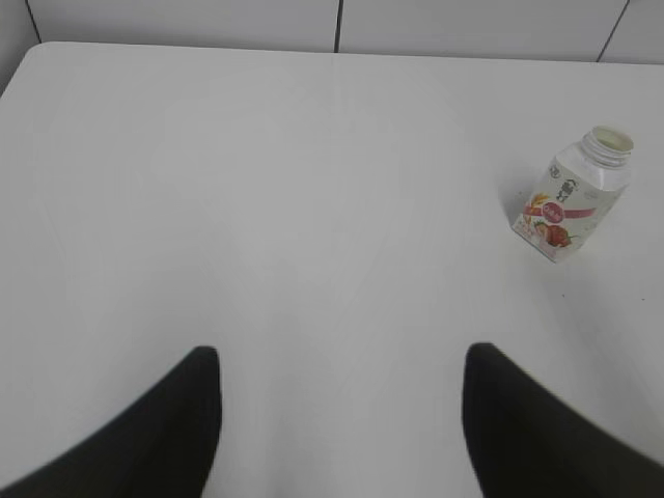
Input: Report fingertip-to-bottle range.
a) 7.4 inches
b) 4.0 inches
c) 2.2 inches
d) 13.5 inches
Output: d)
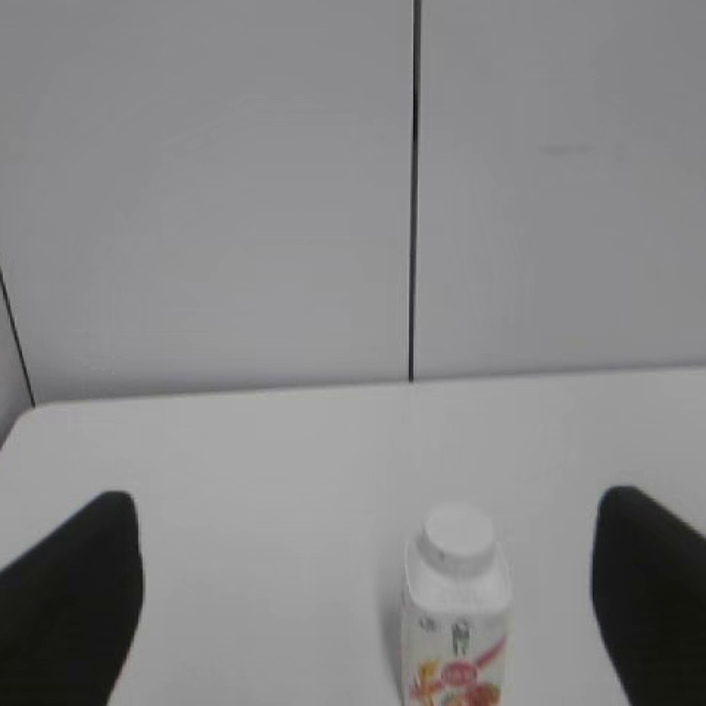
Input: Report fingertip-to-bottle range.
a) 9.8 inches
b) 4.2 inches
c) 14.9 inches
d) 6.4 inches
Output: a)
